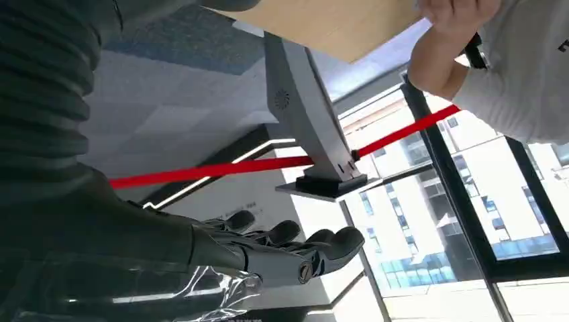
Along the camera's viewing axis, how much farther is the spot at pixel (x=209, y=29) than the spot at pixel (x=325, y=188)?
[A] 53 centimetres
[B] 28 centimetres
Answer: B
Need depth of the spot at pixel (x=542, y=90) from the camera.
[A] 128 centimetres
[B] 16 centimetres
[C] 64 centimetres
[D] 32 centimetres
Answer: C
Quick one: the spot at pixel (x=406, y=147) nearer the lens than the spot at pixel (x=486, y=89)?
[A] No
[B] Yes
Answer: A
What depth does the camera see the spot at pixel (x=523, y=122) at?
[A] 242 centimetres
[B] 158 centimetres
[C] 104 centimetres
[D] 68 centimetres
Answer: D
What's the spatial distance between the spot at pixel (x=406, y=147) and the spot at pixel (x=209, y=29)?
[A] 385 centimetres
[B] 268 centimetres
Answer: B
